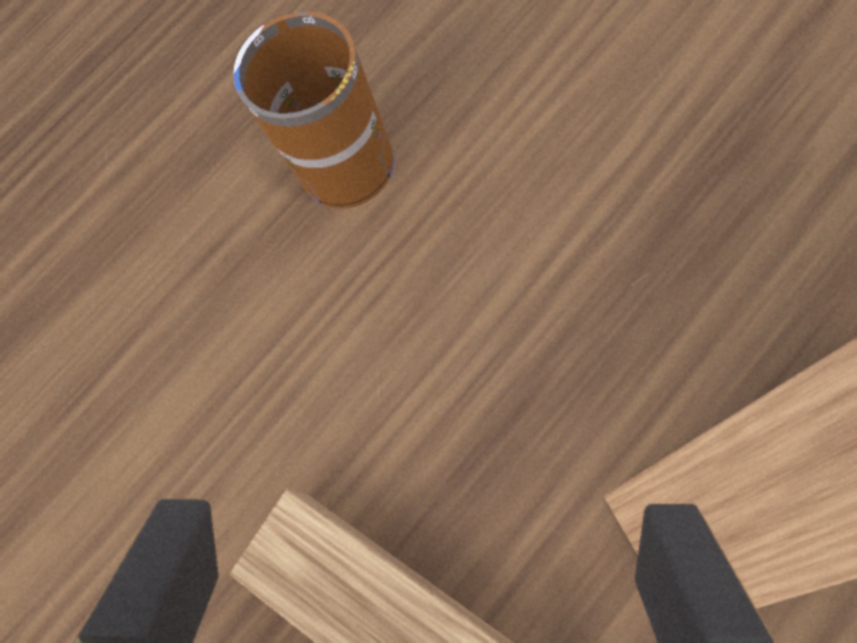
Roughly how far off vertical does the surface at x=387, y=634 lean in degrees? Approx. 90°
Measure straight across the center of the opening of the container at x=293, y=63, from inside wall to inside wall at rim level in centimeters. Approx. 4 centimeters
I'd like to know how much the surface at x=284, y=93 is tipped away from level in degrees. Approx. 89°
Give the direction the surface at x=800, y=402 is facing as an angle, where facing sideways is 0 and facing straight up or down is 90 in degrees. Approx. 32°
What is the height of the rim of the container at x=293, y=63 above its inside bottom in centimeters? Approx. 6 centimeters
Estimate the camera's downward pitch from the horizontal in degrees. Approx. 69°
